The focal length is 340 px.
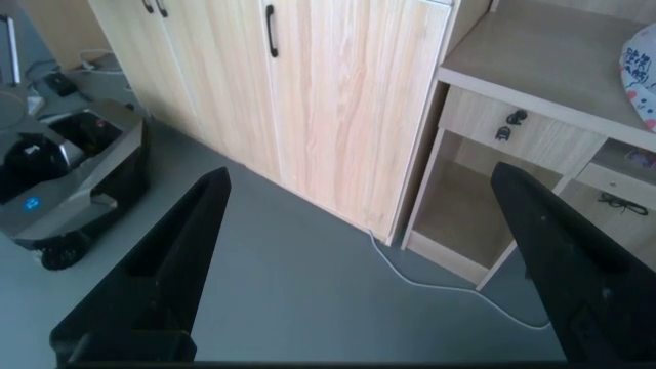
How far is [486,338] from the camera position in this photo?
0.99 metres

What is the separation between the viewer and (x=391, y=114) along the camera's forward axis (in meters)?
0.78

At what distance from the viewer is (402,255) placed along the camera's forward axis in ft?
3.73

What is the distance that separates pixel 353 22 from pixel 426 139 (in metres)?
0.32

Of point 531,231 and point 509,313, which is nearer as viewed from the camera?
point 531,231

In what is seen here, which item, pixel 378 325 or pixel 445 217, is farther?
pixel 445 217

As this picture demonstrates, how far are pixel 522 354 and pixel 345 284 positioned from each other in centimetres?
53.2

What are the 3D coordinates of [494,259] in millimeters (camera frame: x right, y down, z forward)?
(481, 196, 986)

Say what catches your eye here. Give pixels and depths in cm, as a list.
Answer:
- cabinet [339,92]: 81.3 cm
- grey floor [308,297]: 104.4 cm

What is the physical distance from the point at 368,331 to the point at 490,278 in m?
0.39

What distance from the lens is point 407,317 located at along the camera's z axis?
1.02m

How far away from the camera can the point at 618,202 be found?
1009 mm

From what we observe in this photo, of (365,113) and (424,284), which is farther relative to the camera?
(424,284)

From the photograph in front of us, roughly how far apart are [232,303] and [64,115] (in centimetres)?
89.4

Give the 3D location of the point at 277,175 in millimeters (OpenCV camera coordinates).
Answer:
(-183, -58, 1205)

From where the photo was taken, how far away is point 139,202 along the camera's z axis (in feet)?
4.01

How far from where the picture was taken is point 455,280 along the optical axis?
1.09 meters

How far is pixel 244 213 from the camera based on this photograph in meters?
1.22
